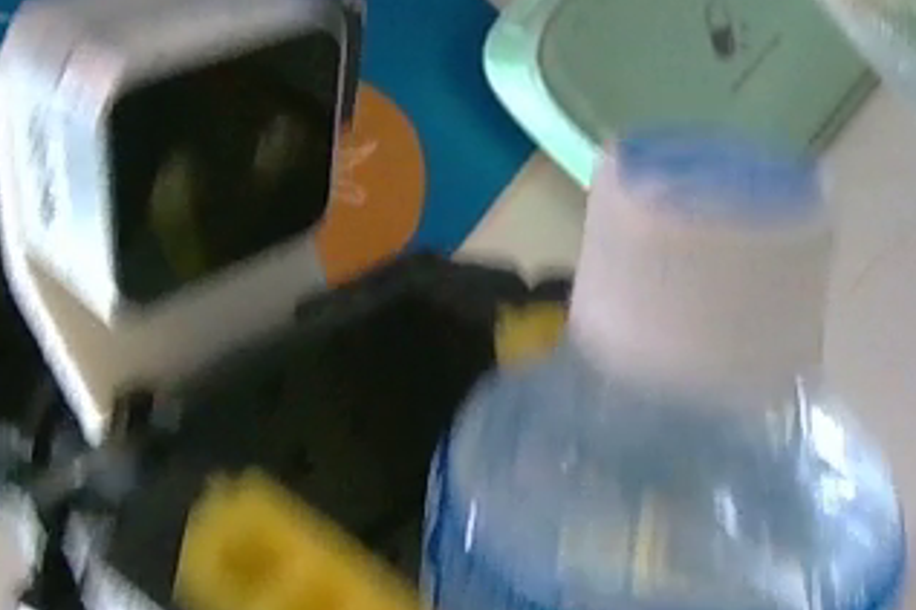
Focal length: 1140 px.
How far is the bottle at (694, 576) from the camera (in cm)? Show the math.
Real size ≈ 6.1 cm
Edge pixels: (425, 573), (902, 580)
Size in the image = √((902 - 425)² + (580 - 573)²) = 477 px
Depth = focal length · real size / size in the image = 1140 · 6.1 / 477 = 14.6 cm
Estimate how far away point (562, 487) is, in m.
0.137
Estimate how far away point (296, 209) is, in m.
0.187
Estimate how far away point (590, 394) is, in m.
0.141
